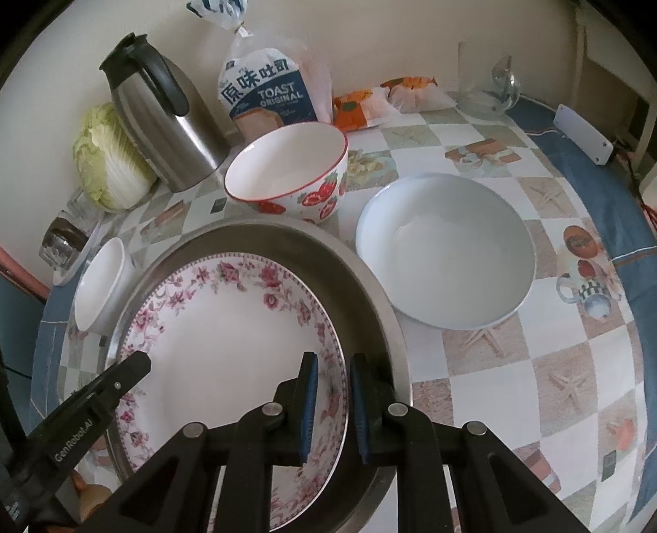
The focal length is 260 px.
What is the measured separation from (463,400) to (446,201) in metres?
0.139

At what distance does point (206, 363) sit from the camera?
0.162m

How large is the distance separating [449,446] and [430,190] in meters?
0.163

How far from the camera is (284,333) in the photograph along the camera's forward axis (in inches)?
6.02

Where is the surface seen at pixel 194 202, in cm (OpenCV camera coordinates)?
(-18.6, -9.3, 32.0)

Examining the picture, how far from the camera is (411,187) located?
0.566ft

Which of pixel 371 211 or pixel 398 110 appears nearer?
pixel 371 211

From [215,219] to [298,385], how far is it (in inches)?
9.79

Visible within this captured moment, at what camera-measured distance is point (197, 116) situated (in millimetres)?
298

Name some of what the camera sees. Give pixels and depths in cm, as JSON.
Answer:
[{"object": "strawberry bowl", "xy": [290, 171], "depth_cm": 26.1}, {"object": "wide white bowl", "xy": [445, 251], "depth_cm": 17.1}, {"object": "steel basin", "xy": [368, 289], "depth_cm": 12.6}]

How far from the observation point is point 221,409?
0.146m

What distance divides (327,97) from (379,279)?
0.272 meters

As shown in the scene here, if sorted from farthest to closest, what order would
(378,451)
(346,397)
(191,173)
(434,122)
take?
(191,173)
(434,122)
(346,397)
(378,451)

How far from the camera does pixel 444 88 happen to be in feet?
1.179

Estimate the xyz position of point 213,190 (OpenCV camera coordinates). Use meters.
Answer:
(-0.158, -0.108, 0.322)

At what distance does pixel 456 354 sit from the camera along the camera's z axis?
153 mm

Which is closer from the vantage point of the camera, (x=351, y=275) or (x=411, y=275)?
(x=351, y=275)

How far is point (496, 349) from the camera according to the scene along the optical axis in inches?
5.77
